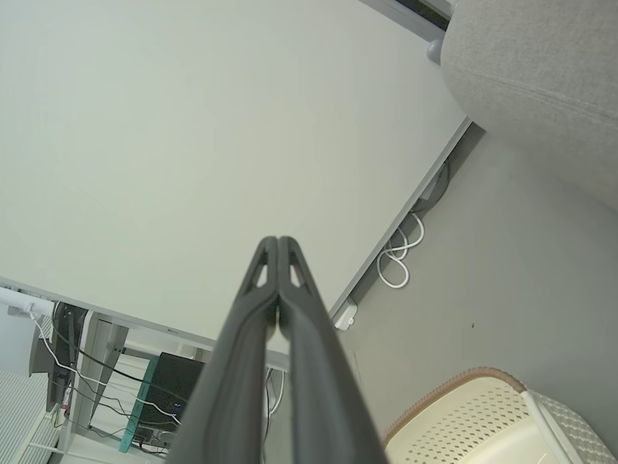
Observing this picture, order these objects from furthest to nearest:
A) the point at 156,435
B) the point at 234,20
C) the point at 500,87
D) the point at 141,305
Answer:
the point at 156,435, the point at 141,305, the point at 234,20, the point at 500,87

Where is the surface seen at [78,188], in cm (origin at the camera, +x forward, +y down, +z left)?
(68.5, -10.2, 54.1)

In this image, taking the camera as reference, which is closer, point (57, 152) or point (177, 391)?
point (57, 152)

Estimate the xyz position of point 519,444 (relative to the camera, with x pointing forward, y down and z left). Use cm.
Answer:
(46.2, 30.5, -30.3)

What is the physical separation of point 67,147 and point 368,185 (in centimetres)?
69.1

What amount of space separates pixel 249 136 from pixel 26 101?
462 millimetres

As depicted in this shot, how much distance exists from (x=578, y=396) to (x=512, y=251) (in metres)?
0.250

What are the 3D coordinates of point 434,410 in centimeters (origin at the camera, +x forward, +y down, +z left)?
(47.1, 26.1, -18.2)

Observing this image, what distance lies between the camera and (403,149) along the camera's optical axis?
0.743 m

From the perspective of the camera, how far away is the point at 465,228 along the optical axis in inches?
28.68

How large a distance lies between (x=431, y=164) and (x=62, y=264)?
0.986 metres

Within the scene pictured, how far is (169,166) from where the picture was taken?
0.691 metres

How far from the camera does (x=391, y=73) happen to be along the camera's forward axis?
656 millimetres

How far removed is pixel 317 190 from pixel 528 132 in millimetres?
508

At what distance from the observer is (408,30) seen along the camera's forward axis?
2.035 feet

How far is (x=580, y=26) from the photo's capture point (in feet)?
0.696

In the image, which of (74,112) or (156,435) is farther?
(156,435)

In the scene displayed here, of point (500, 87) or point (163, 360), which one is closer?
point (500, 87)

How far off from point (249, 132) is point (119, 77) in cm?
27.8

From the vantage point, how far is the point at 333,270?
90.1 cm

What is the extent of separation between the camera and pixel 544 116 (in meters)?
0.257

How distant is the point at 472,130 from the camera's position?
2.654 ft

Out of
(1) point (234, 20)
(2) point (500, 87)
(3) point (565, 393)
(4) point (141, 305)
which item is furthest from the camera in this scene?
(4) point (141, 305)
